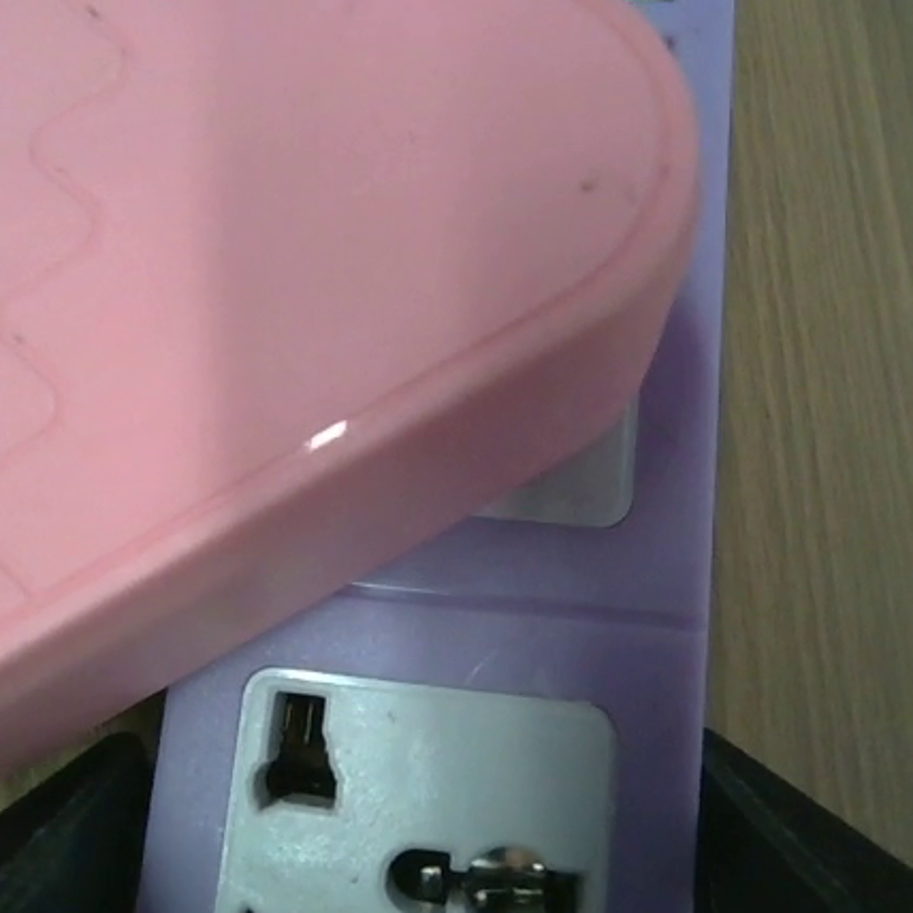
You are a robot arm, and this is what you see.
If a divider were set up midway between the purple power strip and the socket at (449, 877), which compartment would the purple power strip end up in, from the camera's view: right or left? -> right
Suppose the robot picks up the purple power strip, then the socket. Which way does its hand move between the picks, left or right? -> left
